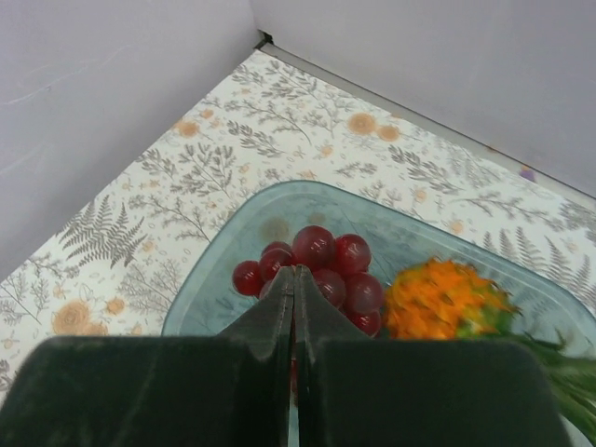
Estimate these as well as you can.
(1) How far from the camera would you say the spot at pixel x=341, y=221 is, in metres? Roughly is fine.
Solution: 0.45
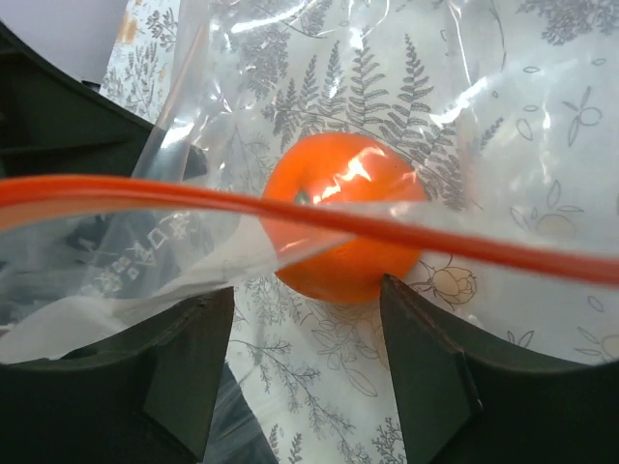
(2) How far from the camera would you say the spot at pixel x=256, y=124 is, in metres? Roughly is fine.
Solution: 0.26
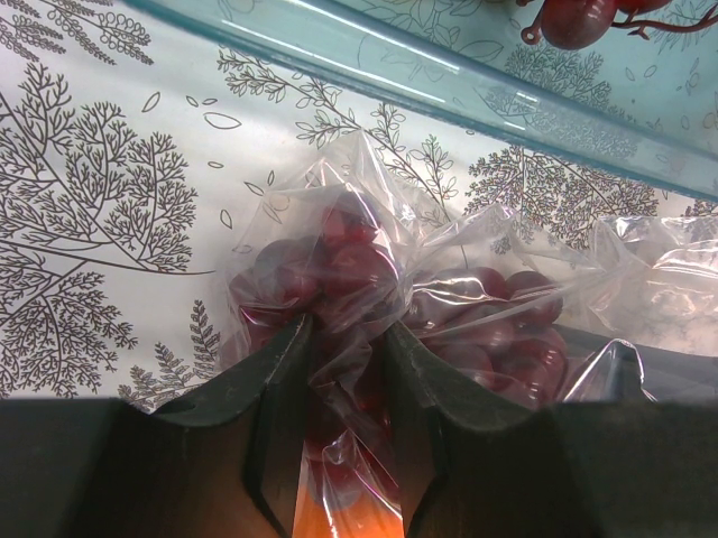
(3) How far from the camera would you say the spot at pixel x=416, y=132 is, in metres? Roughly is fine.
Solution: 0.17
